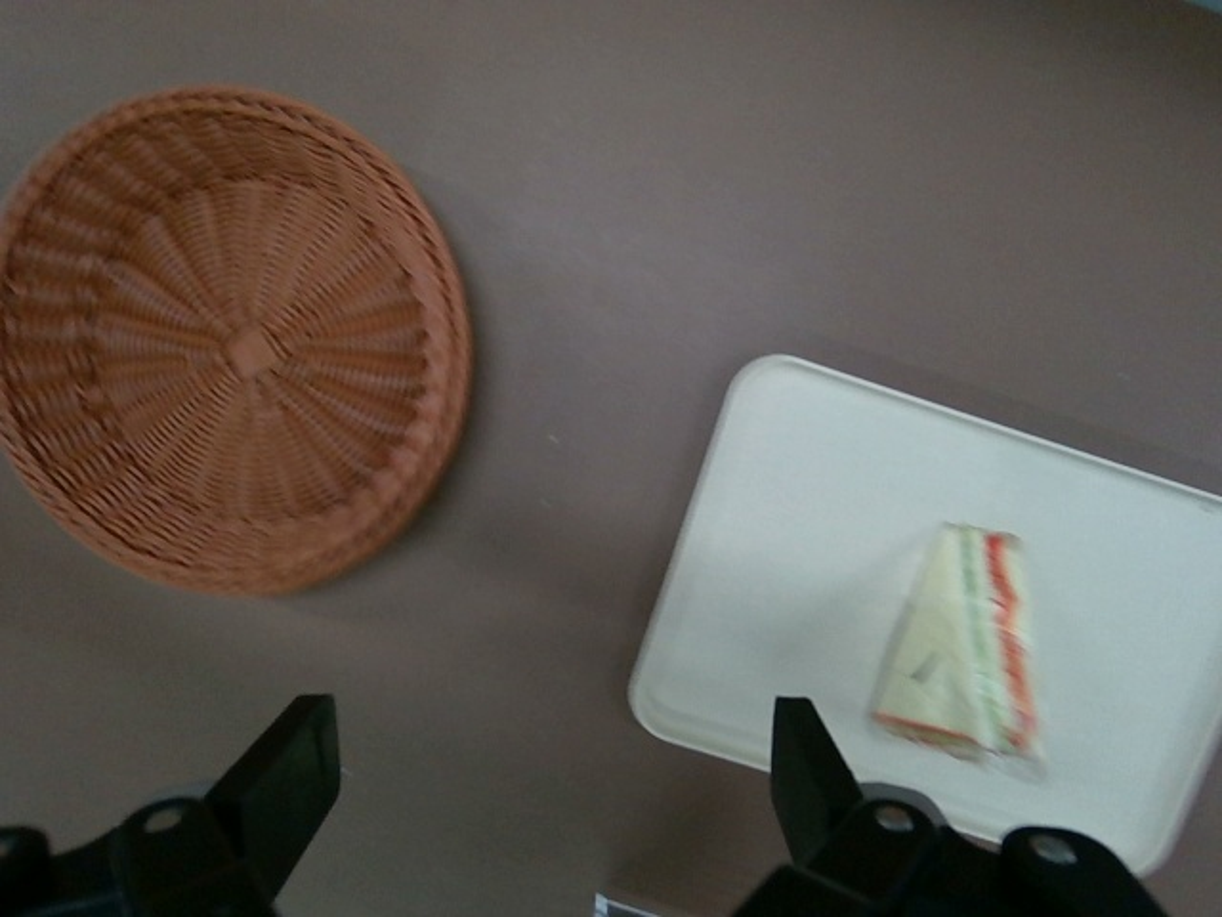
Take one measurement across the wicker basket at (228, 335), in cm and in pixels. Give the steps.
True size ≈ 28.9 cm
Edges: (235, 90), (235, 593)
Size in the image = 593 - 90 = 503 px
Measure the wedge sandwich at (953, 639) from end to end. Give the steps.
True size ≈ 15.8 cm
Edges: (950, 524), (957, 757)
Size in the image = √((957 - 950)² + (757 - 524)²) = 233 px
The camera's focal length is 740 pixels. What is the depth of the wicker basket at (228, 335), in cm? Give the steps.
Depth = focal length × true size / size in the image = 740 × 28.9 / 503 = 42.5 cm
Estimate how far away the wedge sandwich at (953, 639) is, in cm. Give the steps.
Depth = focal length × true size / size in the image = 740 × 15.8 / 233 = 50.2 cm
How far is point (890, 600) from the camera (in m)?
0.49
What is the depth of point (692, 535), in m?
0.49
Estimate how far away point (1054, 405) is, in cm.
47.5
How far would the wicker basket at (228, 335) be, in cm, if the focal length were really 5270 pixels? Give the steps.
Depth = focal length × true size / size in the image = 5270 × 28.9 / 503 = 302.8 cm
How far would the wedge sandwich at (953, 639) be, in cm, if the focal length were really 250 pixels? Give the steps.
Depth = focal length × true size / size in the image = 250 × 15.8 / 233 = 17.0 cm
